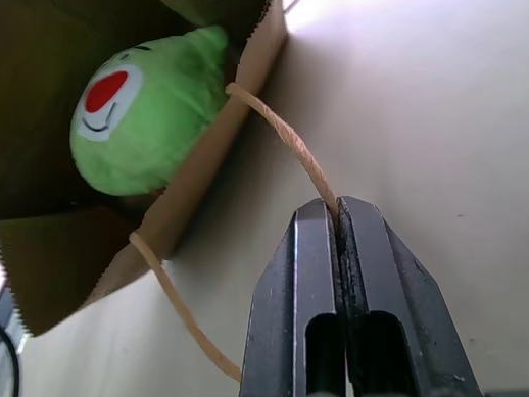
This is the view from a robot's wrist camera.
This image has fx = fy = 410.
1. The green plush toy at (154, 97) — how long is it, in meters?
0.098 meters
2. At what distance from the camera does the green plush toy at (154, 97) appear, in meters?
0.187 meters
